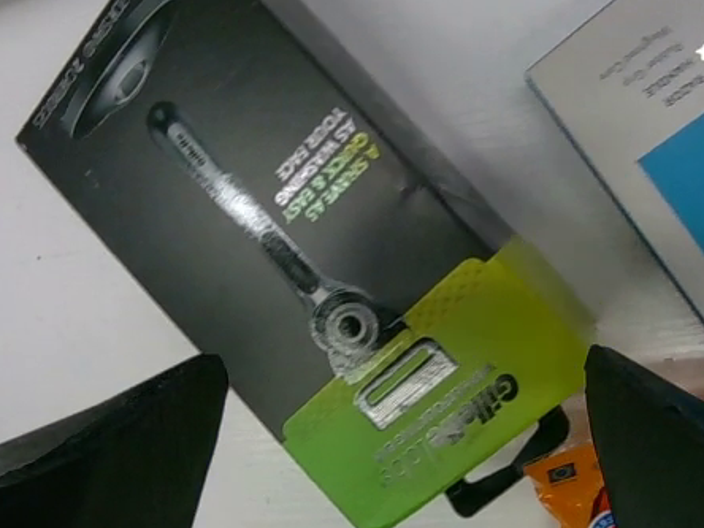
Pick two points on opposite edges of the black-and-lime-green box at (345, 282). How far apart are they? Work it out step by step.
Actual span ≈ 18.1 cm
Edges: (105, 10), (494, 451)
Span in the image = √((494 - 105)² + (451 - 10)²) = 588 px
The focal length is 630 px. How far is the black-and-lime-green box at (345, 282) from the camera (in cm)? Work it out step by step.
Distance = focal length × actual span / span in the image = 630 × 18.1 / 588 = 19.4 cm
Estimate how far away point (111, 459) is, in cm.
9.5
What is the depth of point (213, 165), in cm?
19.2
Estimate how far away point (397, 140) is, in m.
0.186
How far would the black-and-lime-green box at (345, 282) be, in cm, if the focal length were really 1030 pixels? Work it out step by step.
Distance = focal length × actual span / span in the image = 1030 × 18.1 / 588 = 31.7 cm
